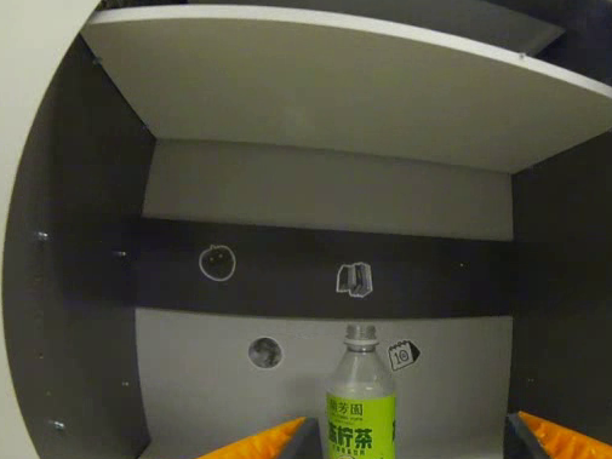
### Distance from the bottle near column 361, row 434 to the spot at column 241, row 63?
Approximately 363mm

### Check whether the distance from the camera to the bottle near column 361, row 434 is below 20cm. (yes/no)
No

